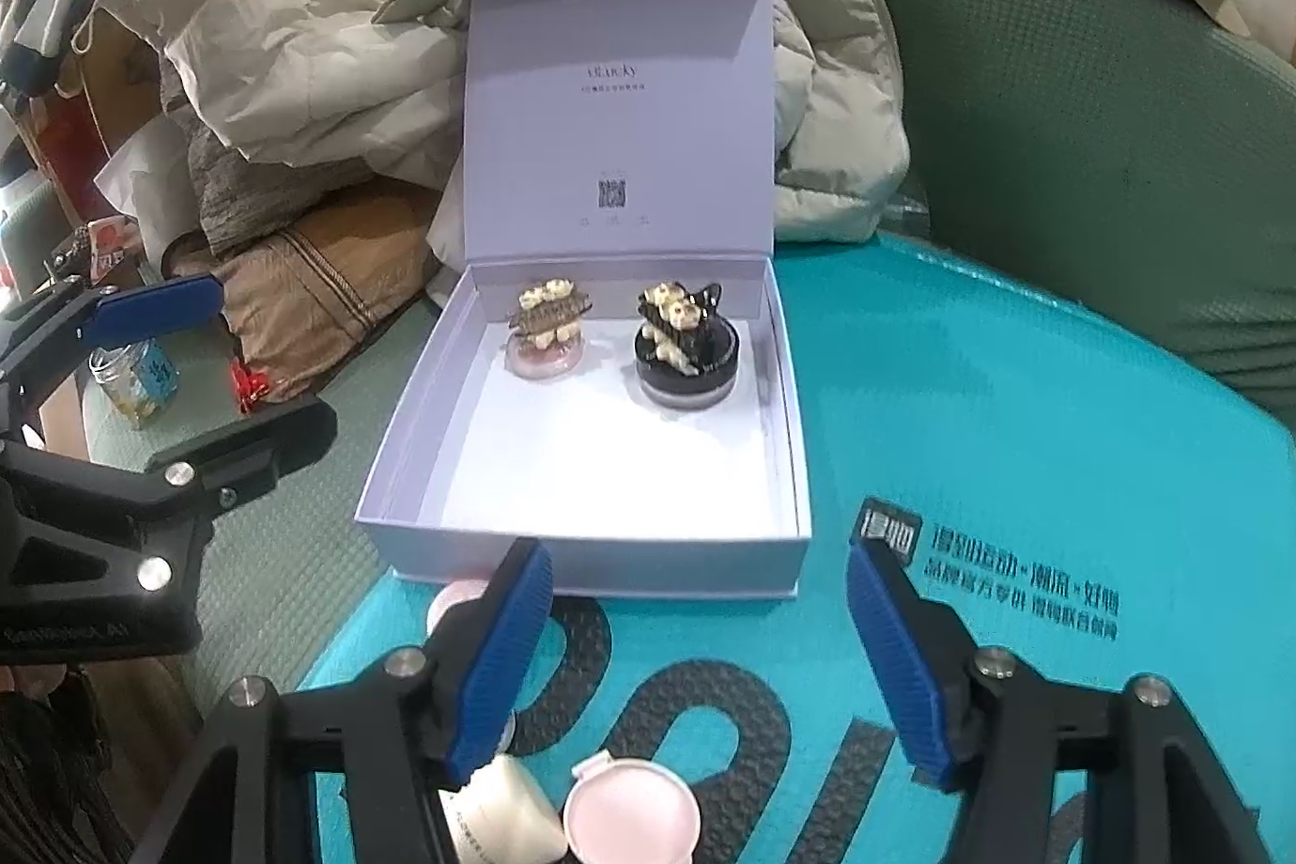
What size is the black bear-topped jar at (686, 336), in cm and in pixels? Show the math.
Physical size ~ 7.4 cm
Opposite edges: (686, 290), (686, 408)
Size in the image = 408 - 290 = 118 px
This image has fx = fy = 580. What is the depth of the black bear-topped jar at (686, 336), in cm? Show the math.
Distance = focal length * physical size / size in the image = 580 * 7.4 / 118 = 36.4 cm
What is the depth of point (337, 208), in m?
0.41
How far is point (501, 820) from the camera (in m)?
0.17
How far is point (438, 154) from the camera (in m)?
0.41
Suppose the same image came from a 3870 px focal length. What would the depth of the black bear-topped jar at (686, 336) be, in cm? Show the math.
Distance = focal length * physical size / size in the image = 3870 * 7.4 / 118 = 242.7 cm
